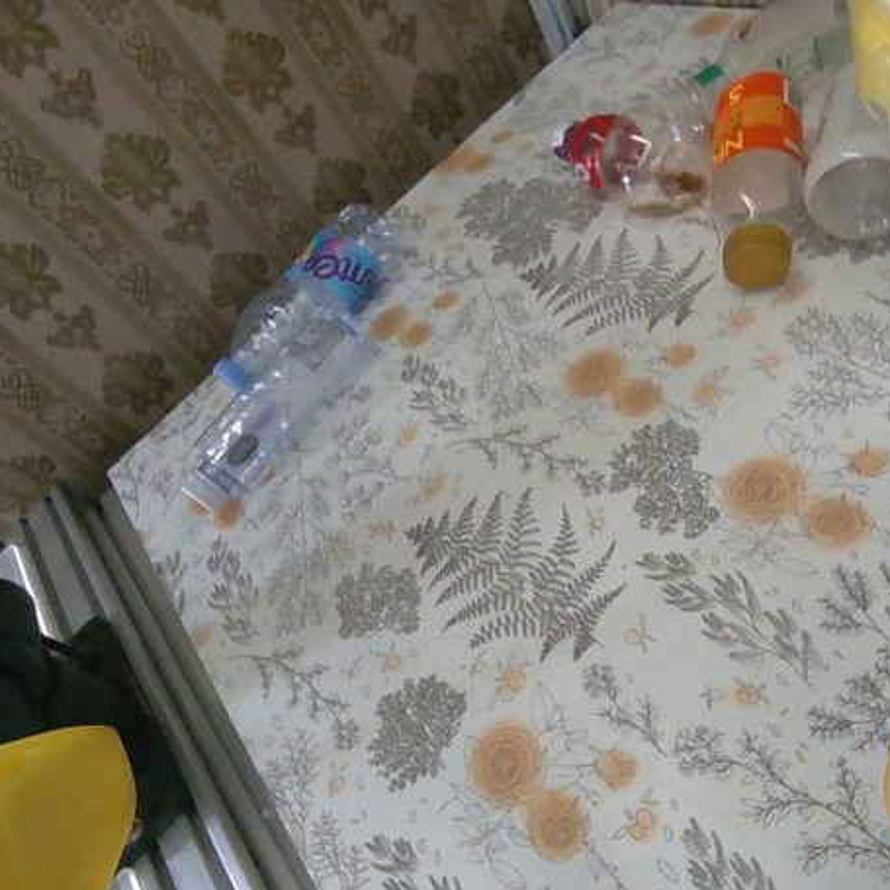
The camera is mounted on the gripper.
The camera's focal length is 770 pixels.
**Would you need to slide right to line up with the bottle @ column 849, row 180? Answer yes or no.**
Yes

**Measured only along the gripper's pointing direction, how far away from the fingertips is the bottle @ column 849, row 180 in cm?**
It's 39.0 cm.

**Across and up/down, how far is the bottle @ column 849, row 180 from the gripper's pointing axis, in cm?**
It's 20.1 cm to the right and 3.8 cm up in the gripper's frame.

